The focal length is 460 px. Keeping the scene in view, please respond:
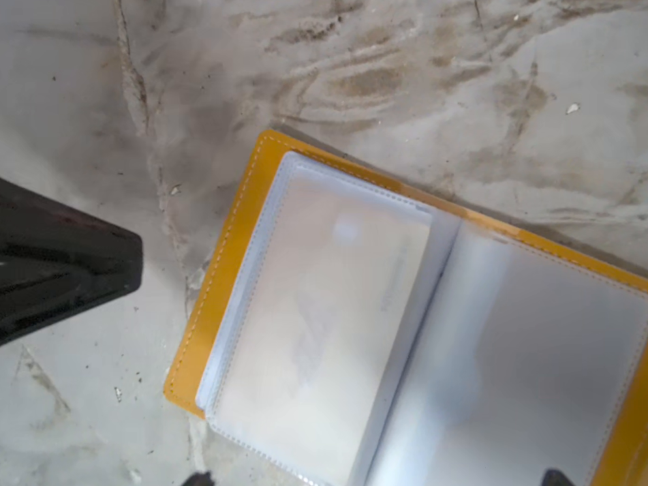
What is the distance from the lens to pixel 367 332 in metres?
0.153

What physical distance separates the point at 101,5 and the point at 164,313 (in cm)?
13.2

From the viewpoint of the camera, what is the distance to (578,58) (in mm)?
145

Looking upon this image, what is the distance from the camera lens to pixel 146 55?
8.08 inches

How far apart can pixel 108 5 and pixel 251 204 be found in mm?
116

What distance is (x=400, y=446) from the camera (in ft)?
0.495

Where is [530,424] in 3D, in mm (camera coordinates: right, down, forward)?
(65, 53, 137)

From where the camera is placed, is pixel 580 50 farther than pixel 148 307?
No

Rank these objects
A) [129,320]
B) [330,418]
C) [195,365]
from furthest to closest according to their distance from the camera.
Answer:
[129,320], [195,365], [330,418]

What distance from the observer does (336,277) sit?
156 millimetres

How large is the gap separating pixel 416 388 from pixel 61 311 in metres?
0.106

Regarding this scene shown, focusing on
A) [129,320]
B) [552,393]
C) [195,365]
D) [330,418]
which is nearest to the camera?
[552,393]

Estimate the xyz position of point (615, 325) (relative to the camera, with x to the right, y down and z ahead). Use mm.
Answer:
(89, 24, 130)

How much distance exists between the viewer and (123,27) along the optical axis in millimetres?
210

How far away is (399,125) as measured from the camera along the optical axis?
0.540 ft

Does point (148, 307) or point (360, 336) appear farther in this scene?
point (148, 307)

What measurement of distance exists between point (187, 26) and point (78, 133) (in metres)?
0.066

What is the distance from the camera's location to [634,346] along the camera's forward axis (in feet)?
0.421

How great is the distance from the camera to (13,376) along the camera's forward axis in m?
0.218

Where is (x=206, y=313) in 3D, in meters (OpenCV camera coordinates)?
(-0.042, 0.025, 0.178)

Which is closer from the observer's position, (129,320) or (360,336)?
(360,336)

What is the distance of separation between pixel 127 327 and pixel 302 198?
0.094 m

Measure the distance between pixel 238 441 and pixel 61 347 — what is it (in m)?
0.095
